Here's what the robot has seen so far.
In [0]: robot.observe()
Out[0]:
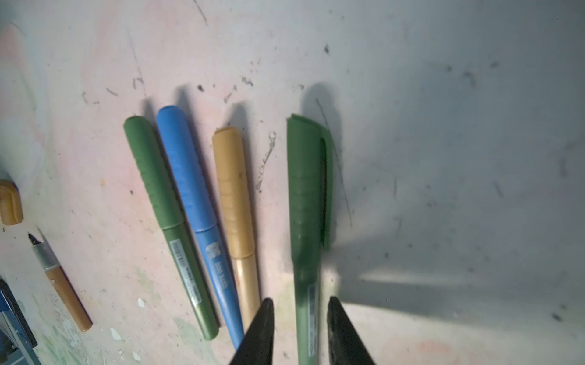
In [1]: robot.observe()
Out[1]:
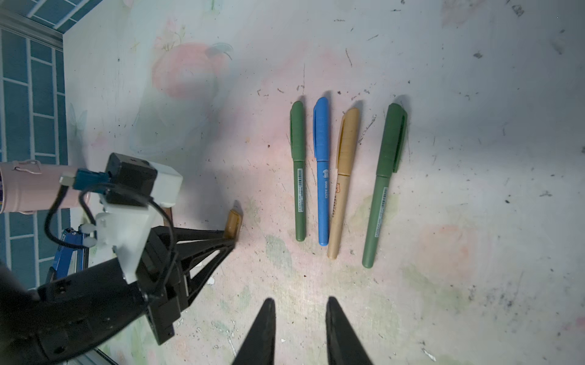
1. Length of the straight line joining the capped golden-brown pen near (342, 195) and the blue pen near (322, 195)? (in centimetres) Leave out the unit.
2.0
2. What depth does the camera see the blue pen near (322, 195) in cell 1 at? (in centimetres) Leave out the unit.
20.8
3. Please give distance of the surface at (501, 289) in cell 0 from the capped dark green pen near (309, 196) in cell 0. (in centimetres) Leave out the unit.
7.4
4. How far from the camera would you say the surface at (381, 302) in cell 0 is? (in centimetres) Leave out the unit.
9.1
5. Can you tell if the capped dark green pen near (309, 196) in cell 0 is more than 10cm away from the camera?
No
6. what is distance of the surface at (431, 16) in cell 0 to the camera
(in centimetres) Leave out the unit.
6.0
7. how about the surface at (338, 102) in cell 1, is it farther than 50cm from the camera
No
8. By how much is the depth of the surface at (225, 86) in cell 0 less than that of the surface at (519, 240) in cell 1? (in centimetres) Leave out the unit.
5.7
